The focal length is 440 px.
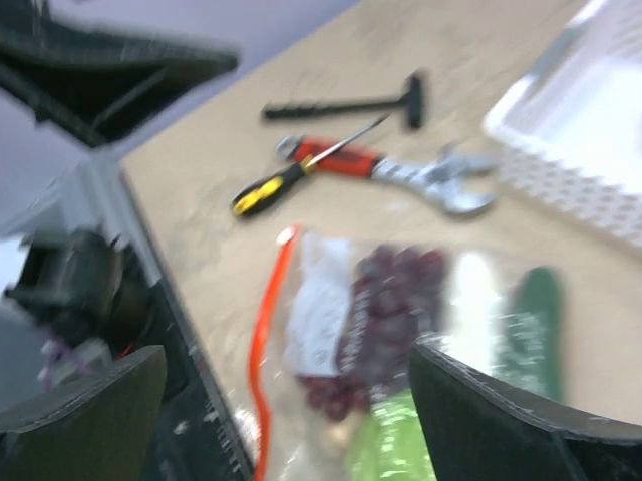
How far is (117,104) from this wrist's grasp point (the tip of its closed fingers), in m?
0.14

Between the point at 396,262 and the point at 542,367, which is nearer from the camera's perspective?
the point at 542,367

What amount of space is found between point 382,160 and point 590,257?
0.21 metres

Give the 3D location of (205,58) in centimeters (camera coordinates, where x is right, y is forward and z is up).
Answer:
(-5.3, 19.6, 8.3)

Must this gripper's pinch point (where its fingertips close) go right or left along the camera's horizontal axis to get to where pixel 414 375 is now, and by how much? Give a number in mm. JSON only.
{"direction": "right", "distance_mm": 42}

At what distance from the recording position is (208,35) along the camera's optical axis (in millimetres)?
589

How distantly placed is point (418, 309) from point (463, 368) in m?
0.22

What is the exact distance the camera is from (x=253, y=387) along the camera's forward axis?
1.328 ft

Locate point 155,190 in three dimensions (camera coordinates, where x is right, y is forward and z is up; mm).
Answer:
(-219, 563, 66)

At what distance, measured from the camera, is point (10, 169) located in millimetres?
570

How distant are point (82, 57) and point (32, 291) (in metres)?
0.24

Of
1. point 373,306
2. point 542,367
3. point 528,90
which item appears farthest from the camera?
point 528,90

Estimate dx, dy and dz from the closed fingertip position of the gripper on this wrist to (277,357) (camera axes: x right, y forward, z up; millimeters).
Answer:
(-30, 269, -74)

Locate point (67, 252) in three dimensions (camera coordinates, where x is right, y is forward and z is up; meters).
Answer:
(-0.217, 0.357, -0.010)

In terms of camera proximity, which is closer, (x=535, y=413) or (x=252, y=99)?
(x=535, y=413)

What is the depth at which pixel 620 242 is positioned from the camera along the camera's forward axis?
0.38 m

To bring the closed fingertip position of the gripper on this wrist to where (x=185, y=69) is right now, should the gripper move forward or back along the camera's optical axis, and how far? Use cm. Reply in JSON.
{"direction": "forward", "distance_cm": 5.0}

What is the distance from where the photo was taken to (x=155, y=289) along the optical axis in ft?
1.57

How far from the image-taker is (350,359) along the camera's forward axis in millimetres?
322

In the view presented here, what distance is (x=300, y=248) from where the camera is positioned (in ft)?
1.52

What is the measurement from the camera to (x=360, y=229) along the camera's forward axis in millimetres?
460

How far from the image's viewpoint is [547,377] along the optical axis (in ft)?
0.93

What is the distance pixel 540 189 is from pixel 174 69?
1.089ft

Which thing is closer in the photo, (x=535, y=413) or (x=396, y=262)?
(x=535, y=413)

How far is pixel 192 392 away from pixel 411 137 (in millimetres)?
359

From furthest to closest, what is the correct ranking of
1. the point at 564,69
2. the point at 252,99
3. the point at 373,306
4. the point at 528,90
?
the point at 252,99, the point at 564,69, the point at 528,90, the point at 373,306

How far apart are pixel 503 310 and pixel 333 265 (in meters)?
0.15
